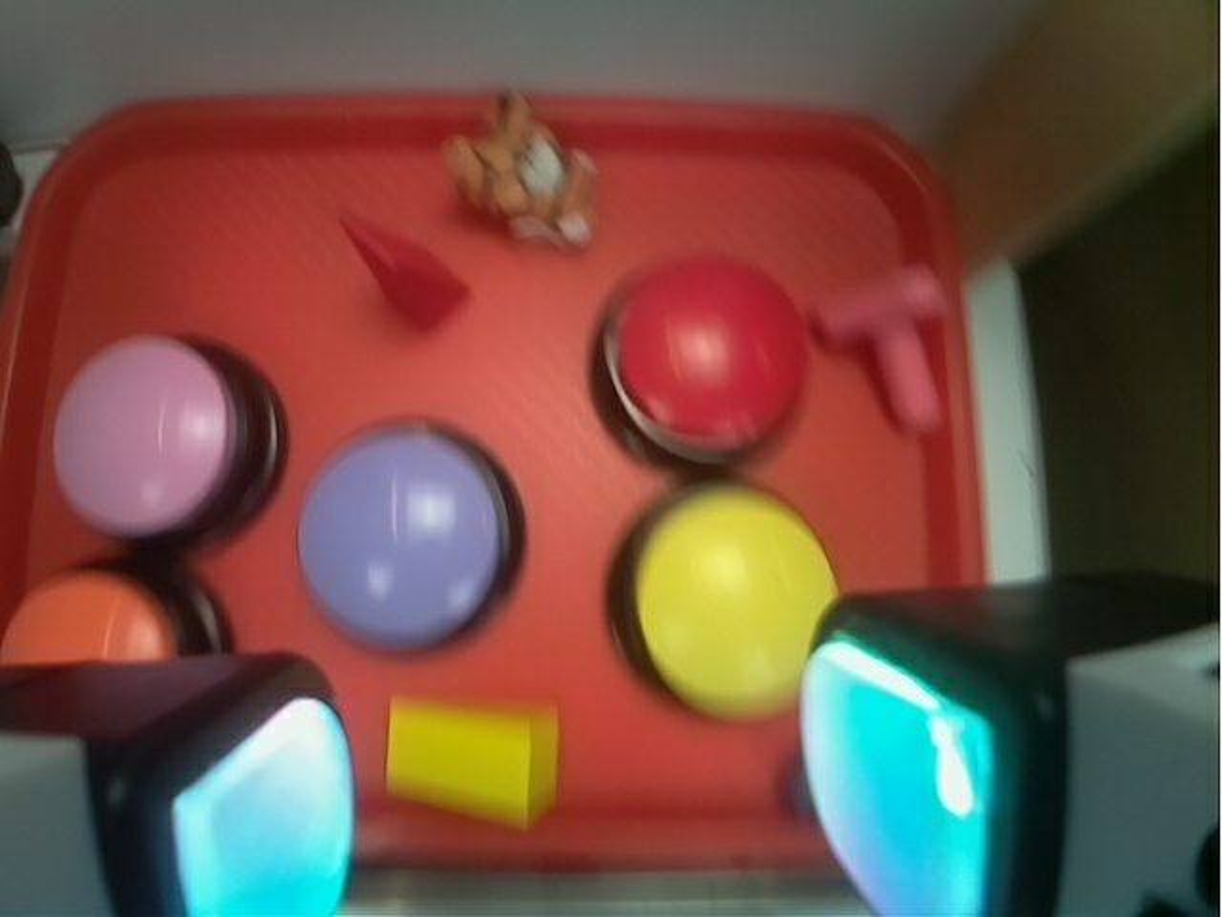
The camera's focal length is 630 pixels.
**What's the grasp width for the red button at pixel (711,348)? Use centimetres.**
7.3 cm.

